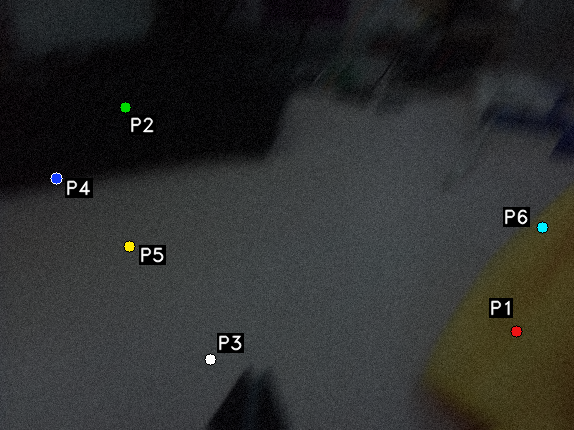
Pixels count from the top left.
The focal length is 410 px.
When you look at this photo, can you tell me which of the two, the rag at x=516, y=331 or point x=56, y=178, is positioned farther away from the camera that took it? point x=56, y=178
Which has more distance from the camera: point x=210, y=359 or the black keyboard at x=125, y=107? the black keyboard at x=125, y=107
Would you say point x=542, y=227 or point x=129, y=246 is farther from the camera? point x=129, y=246
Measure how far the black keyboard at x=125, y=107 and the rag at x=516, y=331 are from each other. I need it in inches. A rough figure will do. roughly 15 in
